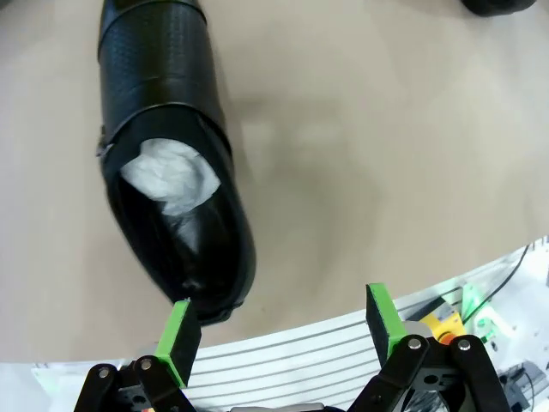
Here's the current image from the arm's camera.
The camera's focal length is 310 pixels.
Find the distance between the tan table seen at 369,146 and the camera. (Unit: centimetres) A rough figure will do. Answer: 24 centimetres
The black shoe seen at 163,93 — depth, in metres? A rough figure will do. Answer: 0.14 metres
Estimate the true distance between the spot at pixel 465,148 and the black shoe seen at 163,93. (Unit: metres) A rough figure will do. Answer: 0.26 metres
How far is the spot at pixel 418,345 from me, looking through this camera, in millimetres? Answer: 89 millimetres
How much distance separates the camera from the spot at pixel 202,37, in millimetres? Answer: 174 millimetres
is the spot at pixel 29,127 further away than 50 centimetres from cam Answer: no
